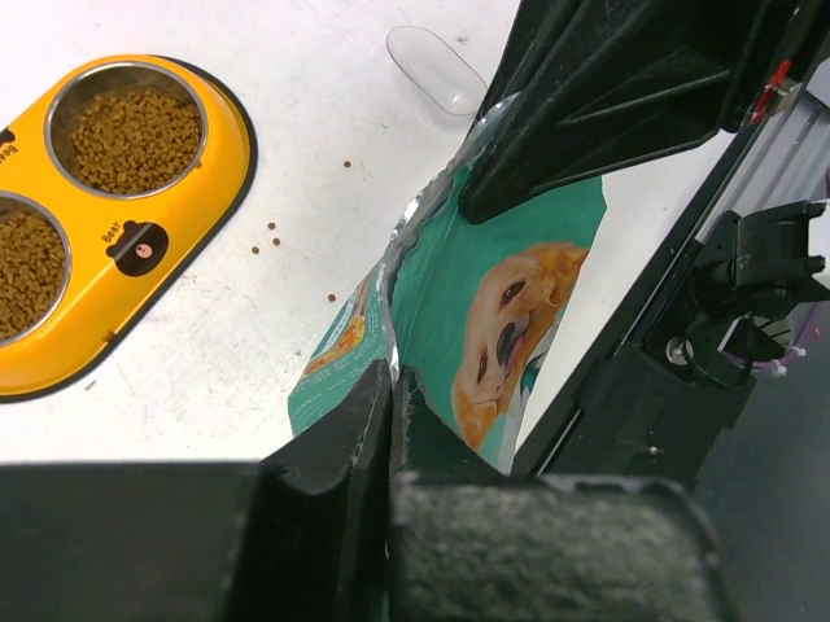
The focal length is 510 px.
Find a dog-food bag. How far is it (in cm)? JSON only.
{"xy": [462, 301], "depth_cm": 18.7}
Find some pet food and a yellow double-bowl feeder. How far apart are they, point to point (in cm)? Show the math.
Pet food: at (134, 139), depth ≈ 45.7 cm
Yellow double-bowl feeder: at (96, 240), depth ≈ 43.6 cm
Difference across the image ≈ 9.7 cm
Depth difference = 45.7 − 43.6 = 2.1 cm
Straight-line distance = √(difference across the image² + depth difference²) = √(9.7² + 2.1²) = 9.9 cm
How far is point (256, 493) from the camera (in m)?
0.04
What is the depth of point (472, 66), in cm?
56.7
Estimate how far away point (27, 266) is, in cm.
42.8
